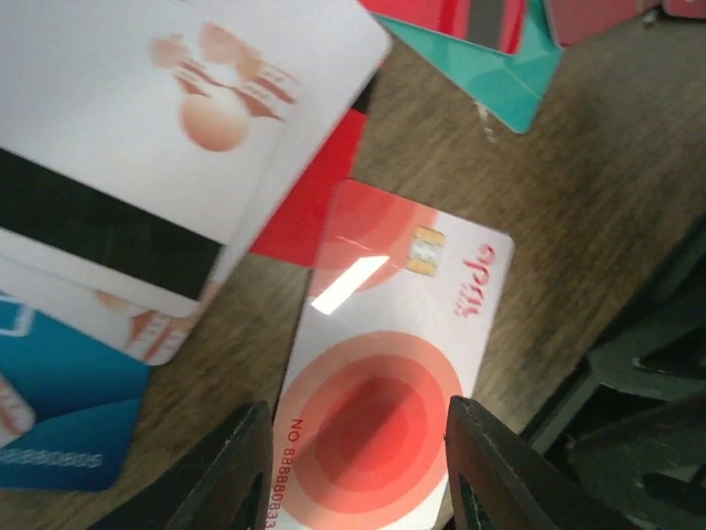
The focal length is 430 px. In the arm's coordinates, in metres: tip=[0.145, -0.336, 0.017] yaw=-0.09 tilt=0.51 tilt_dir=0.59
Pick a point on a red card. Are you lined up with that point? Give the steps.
Red card: at (290, 236)
Where the gripper would land: (342, 407)
Offset right in the picture: about -0.012 m
Offset up in the picture: about 0.042 m
Picture right, in the arm's axes = (cos(yaw), sin(yaw)) = (cos(-0.09), sin(-0.09)) = (0.996, -0.090)
Picture up, in the arm's axes = (-sin(yaw), cos(yaw)) = (0.090, 0.996)
Move = offset right * picture right + offset up * picture up = -0.012 * (0.996, -0.090) + 0.042 * (0.090, 0.996) = (-0.008, 0.043) m
Goal = tip + move = (0.145, -0.336) + (-0.008, 0.043) = (0.137, -0.293) m
Length of the move = sqrt((-0.008)^2 + 0.043^2) = 0.044 m
Lined up (within 0.02 m)? 0.044 >= 0.02, so no
